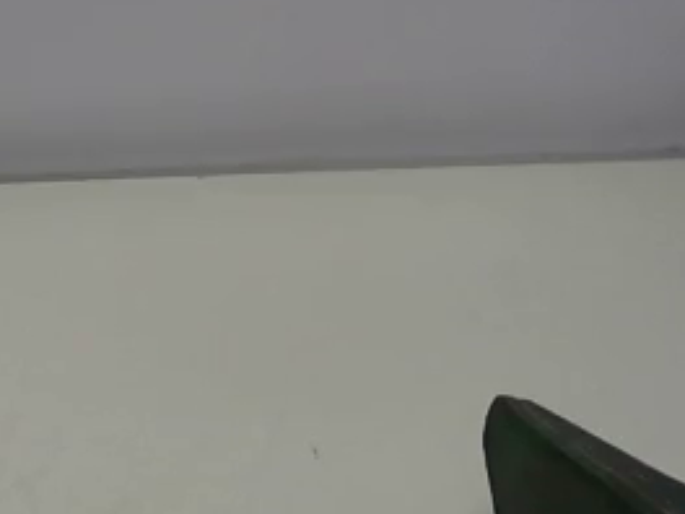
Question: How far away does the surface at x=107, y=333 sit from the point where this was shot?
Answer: About 29.3 inches.

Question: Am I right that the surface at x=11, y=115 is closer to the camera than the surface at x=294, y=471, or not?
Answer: Nope.

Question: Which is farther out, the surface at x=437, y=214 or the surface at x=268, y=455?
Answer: The surface at x=437, y=214.

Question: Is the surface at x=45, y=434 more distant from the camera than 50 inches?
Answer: Nope.

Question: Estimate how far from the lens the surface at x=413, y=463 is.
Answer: About 25.6 inches.

